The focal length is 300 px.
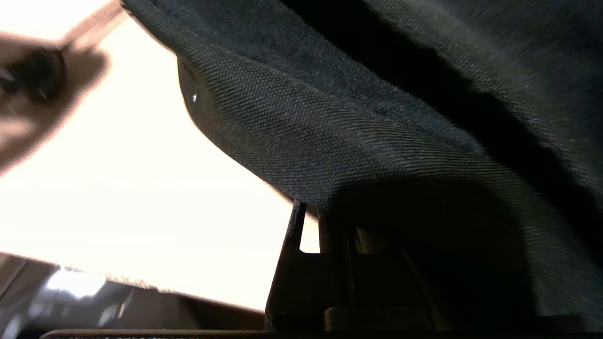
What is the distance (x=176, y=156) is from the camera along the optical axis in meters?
0.22

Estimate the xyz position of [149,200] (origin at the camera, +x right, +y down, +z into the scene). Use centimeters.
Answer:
(-10.2, 1.8, 20.4)

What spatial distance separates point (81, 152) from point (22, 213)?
0.162ft

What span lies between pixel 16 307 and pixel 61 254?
3.9 cm

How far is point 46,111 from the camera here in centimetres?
22.1

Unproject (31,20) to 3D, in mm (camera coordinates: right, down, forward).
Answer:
(-218, -123, 247)

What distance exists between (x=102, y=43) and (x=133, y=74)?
4.1 centimetres

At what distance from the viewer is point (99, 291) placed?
18.5 centimetres

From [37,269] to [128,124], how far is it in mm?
106

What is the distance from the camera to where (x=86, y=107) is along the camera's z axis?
8.83 inches

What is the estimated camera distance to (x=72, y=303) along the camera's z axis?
0.18 meters

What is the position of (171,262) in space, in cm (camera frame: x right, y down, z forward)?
(-8.1, 5.5, 19.1)

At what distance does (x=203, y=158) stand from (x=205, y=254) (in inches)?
2.65

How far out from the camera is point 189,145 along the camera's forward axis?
0.22 meters

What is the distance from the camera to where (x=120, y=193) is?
0.667 feet

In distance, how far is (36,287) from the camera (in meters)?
0.19

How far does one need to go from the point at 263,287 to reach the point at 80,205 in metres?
0.13

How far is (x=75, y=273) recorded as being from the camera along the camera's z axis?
18.6 centimetres
